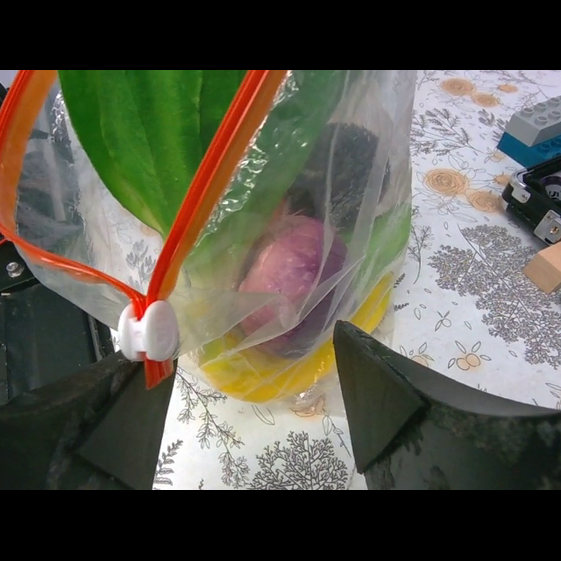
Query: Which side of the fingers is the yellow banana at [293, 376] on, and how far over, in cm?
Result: Best guess: 2.0 centimeters right.
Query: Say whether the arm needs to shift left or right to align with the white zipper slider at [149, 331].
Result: Hmm, left.
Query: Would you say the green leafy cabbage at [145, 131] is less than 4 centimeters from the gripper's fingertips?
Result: No
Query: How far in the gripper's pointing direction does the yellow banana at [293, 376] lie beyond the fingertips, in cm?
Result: Close to 1.0 centimeters.
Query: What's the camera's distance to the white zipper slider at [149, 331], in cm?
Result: I'd estimate 9.4 centimeters.
